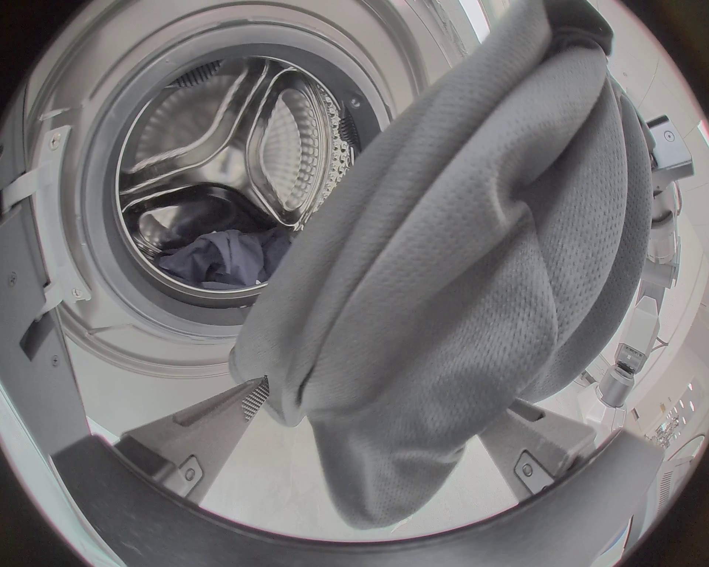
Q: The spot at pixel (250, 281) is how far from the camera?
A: It's roughly 291 millimetres from the lens.
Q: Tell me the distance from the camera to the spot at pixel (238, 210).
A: 382 millimetres or so.
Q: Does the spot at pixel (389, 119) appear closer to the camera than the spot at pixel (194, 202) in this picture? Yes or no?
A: yes
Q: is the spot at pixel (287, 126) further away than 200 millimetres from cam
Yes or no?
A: yes
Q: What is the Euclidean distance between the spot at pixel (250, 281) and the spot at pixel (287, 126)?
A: They're about 343 millimetres apart.
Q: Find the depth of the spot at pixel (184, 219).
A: Close to 309 millimetres.
